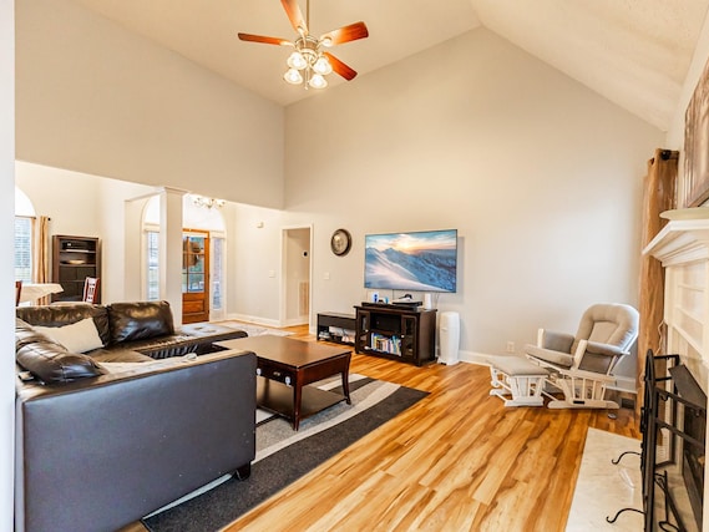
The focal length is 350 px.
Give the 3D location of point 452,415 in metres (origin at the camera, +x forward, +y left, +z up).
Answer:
(2.91, -0.84, -1.27)

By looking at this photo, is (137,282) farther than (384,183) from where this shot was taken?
Yes

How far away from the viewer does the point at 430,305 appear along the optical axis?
4.70 meters

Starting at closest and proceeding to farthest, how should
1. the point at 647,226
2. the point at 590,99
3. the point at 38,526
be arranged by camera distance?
the point at 38,526
the point at 647,226
the point at 590,99

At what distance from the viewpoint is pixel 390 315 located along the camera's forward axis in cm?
481

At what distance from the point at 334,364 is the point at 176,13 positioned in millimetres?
4655

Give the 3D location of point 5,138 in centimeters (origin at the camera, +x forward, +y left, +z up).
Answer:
(131, 126, 46)

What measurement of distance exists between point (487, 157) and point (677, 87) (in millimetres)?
2024

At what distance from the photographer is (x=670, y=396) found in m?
1.27

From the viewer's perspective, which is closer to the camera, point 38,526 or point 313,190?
point 38,526

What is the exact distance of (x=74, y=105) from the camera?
4274mm

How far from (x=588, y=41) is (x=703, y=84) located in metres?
1.45

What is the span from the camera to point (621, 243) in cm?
341

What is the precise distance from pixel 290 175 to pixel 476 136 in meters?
3.54

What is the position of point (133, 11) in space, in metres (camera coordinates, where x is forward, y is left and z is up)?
(4.38, 2.70, 3.13)

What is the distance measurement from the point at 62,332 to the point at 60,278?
475 cm

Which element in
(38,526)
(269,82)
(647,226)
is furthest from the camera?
(269,82)

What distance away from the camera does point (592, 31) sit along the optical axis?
8.19ft

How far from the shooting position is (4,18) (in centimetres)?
130

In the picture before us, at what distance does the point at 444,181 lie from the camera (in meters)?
4.67

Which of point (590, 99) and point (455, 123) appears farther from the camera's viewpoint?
point (455, 123)

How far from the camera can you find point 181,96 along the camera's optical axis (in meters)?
5.25

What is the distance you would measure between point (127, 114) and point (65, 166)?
1.04 m
